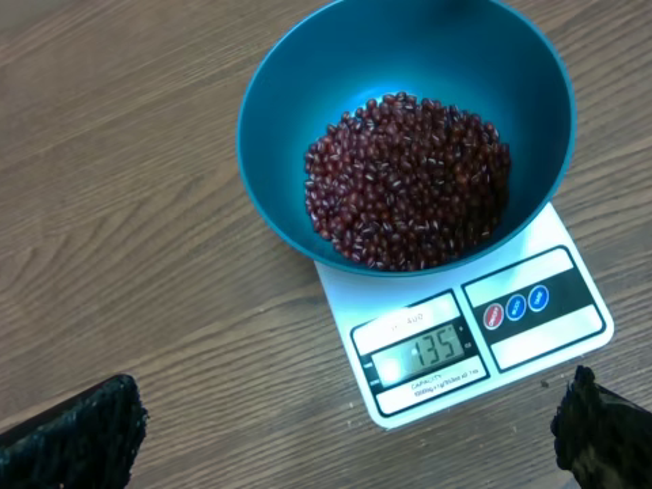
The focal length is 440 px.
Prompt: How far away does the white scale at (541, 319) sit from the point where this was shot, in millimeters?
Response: It's about 251 millimeters away.

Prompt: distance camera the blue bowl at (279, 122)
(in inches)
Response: 10.5 inches.

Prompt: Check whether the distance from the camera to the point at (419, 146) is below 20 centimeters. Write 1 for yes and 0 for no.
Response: 0

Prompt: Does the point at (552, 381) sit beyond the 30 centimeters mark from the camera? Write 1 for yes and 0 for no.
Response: 0

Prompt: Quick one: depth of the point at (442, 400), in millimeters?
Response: 252 millimeters from the camera.

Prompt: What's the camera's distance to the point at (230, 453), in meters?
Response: I'd estimate 0.282 meters.

